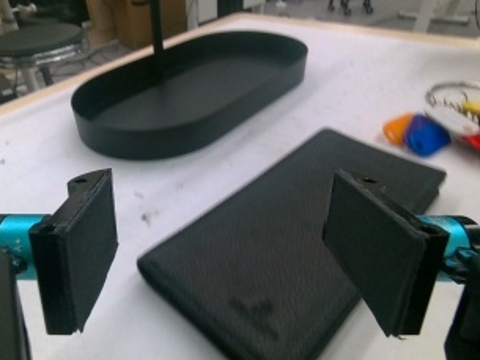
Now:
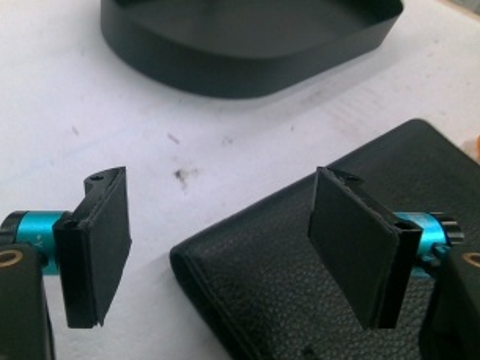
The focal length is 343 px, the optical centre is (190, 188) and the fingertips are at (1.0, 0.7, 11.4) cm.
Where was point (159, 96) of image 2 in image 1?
[126, 169]
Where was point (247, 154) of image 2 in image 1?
[195, 191]
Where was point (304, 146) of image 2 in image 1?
[240, 174]
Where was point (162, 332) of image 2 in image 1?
[141, 334]
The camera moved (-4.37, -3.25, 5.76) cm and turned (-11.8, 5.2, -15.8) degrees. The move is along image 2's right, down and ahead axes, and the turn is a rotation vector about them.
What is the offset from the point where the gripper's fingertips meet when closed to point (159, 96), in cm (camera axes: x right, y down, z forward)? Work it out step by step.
Match in image 1: (126, 169)
Lens distortion: small
Corrected for the turn = (126, 169) rotated by (11.8, -5.2, 15.8) degrees = (108, 73)
Shift in x = 108 - 159 = -51 px
Pixels from centre = 108 - 190 = -82 px
Depth = (focal length * move right - pixels from centre * move ahead) / shift = (343 * (-4.37) - (-82) * 5.76) / (-51) = (-1498.91 - (-472.32)) / (-51) = -1026.59 / (-51) = 20.1 cm
Right of the camera = (x - centre x) * depth / focal length = (159 - 190) * 20.1 / 343 = -1.8 cm
Down from the camera = (y - centre y) * depth / focal length = (96 - 188) * 20.1 / 343 = -5.4 cm
From the fingertips = (right, down, depth) - fingertips = (-1.8, -5.4, 20.1) - (1.0, 0.7, 11.4) = (-2.8, -6.1, 8.7) cm
Between the fingers? no
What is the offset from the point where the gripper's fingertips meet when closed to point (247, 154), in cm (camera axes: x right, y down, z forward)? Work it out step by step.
Match in image 1: (195, 191)
Lens distortion: small
Corrected for the turn = (195, 191) rotated by (11.8, -5.2, 15.8) degrees = (173, 117)
Shift in x = 173 - 247 = -74 px
Pixels from centre = 173 - 190 = -17 px
Depth = (focal length * move right - pixels from centre * move ahead) / shift = (343 * (-4.37) - (-17) * 5.76) / (-74) = (-1498.91 - (-97.92)) / (-74) = -1400.99 / (-74) = 18.9 cm
Right of the camera = (x - centre x) * depth / focal length = (247 - 190) * 18.9 / 343 = 3.1 cm
Down from the camera = (y - centre y) * depth / focal length = (154 - 188) * 18.9 / 343 = -1.9 cm
From the fingertips = (right, down, depth) - fingertips = (3.1, -1.9, 18.9) - (1.0, 0.7, 11.4) = (2.1, -2.6, 7.5) cm
Between the fingers? no
